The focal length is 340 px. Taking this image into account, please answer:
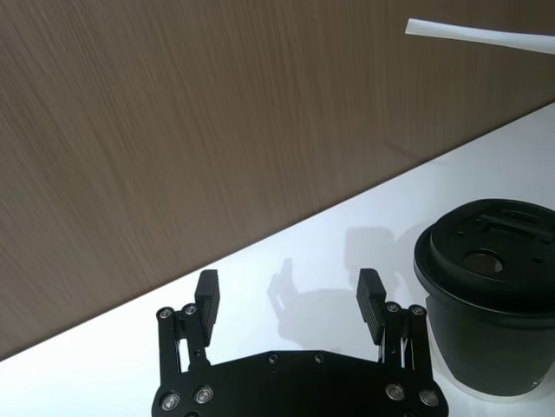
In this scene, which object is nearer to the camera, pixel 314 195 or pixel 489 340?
pixel 489 340

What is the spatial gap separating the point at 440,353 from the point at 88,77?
339 millimetres

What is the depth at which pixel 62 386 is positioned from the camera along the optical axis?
29.4cm

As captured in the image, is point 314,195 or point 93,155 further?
point 314,195

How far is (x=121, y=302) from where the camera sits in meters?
0.373

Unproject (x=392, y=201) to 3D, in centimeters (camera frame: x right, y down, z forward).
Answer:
(14.6, -1.1, 43.0)

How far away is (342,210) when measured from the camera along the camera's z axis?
0.434m

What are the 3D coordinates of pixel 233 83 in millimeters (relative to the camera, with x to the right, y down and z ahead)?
(-43, -125, 338)

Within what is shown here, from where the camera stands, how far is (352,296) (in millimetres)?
311

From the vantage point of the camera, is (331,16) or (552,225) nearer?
(552,225)

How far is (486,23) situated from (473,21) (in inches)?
1.16

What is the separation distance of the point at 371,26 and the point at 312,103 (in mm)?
108

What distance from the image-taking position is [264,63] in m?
0.343

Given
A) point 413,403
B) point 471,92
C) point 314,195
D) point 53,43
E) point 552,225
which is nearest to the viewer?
point 413,403

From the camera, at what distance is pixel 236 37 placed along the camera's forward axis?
32.1 centimetres

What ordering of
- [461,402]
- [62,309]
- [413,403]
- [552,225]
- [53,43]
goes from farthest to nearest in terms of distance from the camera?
1. [62,309]
2. [53,43]
3. [461,402]
4. [552,225]
5. [413,403]

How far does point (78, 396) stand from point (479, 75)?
61.2 centimetres

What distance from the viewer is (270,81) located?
1.161ft

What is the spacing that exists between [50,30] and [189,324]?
254 mm

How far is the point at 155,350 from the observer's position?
307 millimetres

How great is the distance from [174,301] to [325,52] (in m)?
0.310

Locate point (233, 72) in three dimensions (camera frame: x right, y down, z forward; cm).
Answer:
(-4.2, -13.4, 33.3)

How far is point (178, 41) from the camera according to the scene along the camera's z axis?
30.0 cm
